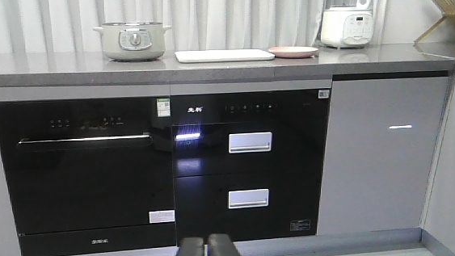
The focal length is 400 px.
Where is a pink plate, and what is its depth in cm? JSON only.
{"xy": [294, 52], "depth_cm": 155.4}
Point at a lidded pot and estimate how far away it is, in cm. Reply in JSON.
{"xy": [133, 39], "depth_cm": 147.6}
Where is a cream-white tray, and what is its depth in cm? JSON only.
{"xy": [225, 55], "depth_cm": 164.9}
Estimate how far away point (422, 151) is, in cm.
161.0
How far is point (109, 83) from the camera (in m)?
1.347
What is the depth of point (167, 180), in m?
1.510
